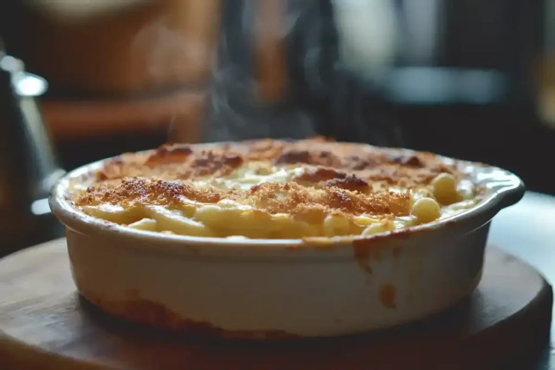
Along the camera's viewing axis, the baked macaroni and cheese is 16.1 inches out.
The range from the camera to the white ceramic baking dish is 14.3 inches.
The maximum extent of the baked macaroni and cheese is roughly 6.7 inches.
